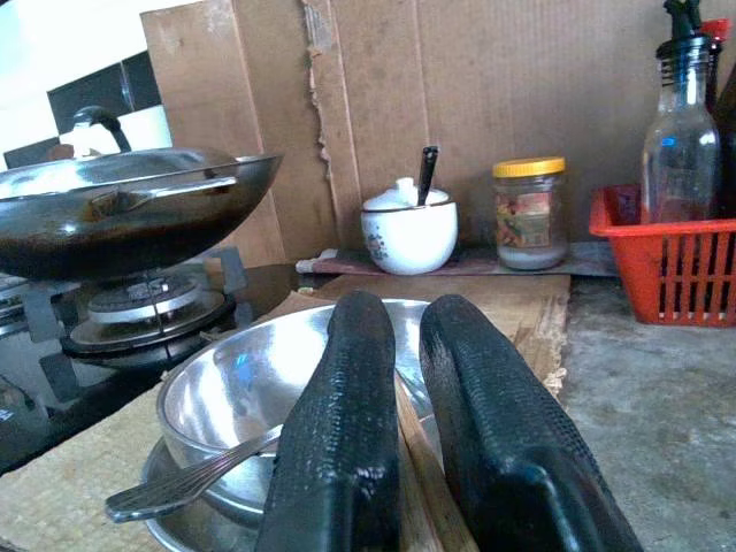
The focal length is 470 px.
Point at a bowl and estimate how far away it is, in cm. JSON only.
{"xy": [409, 240], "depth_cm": 52.7}
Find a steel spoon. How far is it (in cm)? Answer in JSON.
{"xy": [159, 497], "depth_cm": 12.3}
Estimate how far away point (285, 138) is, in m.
0.709
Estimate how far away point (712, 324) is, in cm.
33.6
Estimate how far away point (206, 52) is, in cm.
70.4
